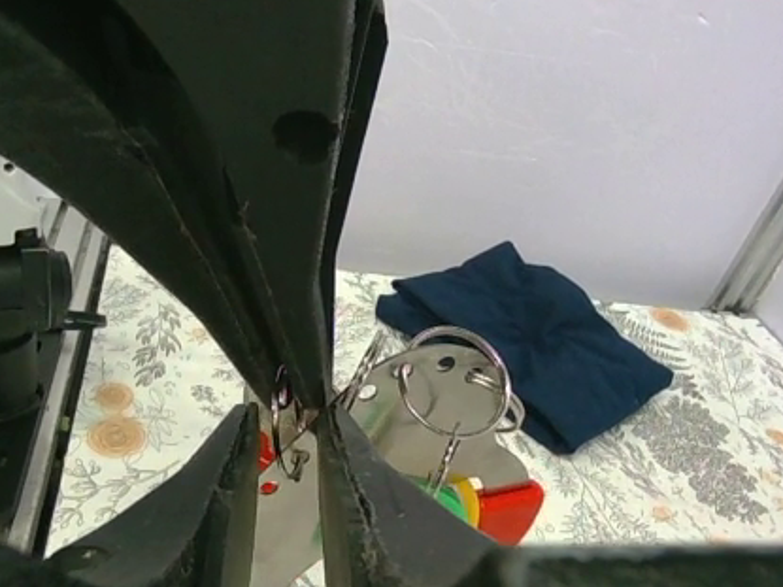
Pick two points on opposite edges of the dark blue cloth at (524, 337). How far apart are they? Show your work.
Actual size ≈ 20.9 cm
Edge pixels: (439, 271), (625, 416)
Size in the image = √((625 − 439)² + (416 − 271)²) = 236 px
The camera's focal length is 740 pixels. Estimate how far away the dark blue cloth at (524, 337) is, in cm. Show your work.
Depth = focal length × actual size / size in the image = 740 × 20.9 / 236 = 65.5 cm
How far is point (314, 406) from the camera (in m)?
0.147
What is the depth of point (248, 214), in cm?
10.2
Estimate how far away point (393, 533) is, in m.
0.083
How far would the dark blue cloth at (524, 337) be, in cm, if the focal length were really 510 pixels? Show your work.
Depth = focal length × actual size / size in the image = 510 × 20.9 / 236 = 45.2 cm
